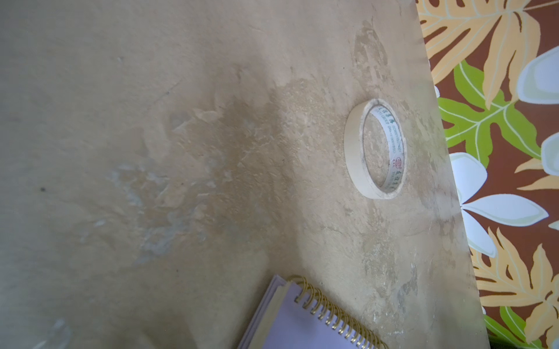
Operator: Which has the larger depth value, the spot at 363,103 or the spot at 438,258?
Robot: the spot at 438,258
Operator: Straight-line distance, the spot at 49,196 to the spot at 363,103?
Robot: 0.214 meters
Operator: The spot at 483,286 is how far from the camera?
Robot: 0.459 meters
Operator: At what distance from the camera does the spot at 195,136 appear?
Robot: 0.101 meters
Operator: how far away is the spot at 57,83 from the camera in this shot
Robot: 0.073 meters
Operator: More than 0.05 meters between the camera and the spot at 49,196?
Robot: yes
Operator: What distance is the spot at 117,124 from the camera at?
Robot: 0.083 meters
